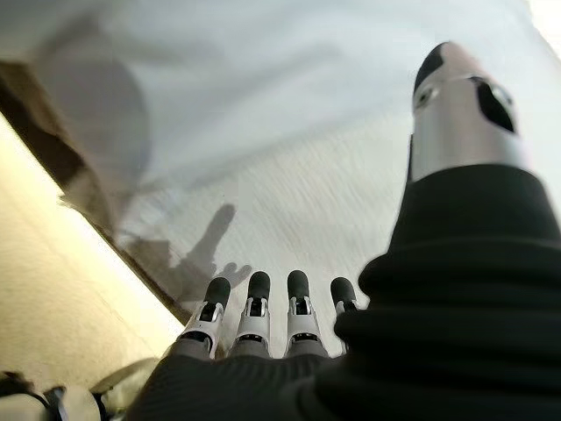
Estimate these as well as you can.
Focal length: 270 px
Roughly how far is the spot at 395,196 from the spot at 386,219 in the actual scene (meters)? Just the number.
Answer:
0.022
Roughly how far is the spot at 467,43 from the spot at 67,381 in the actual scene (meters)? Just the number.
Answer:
0.641
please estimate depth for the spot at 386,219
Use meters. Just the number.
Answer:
0.244
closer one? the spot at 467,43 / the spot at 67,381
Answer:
spot at 467,43
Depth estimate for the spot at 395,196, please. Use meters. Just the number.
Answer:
0.243
